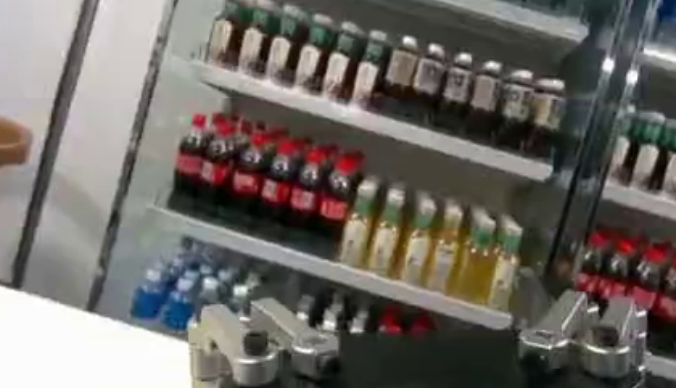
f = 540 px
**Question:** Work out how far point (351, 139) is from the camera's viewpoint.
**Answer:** Around 5.2 ft.

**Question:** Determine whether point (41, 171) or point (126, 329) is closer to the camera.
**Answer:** Point (126, 329).

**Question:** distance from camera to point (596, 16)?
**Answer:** Around 3.8 ft.

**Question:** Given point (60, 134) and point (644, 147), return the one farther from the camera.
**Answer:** Point (60, 134).

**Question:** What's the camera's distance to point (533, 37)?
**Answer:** Around 4.2 ft.

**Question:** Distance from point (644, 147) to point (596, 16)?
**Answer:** Around 1.1 ft.

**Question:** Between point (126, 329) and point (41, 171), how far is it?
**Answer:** Around 5.5 ft.

